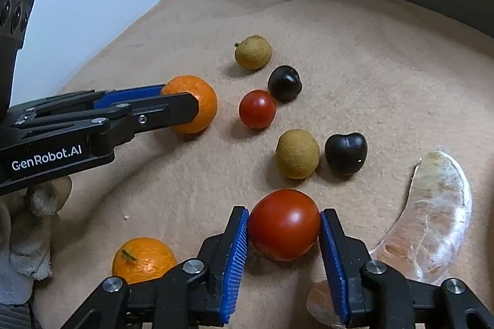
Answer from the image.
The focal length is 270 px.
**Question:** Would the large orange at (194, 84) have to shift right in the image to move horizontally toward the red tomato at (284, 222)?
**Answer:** yes

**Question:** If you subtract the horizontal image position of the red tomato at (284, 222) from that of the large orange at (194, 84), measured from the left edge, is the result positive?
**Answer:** no

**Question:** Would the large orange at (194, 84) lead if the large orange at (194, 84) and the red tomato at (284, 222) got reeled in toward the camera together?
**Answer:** no

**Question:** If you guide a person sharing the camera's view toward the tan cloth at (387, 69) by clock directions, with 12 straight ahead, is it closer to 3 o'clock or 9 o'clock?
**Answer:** 3 o'clock

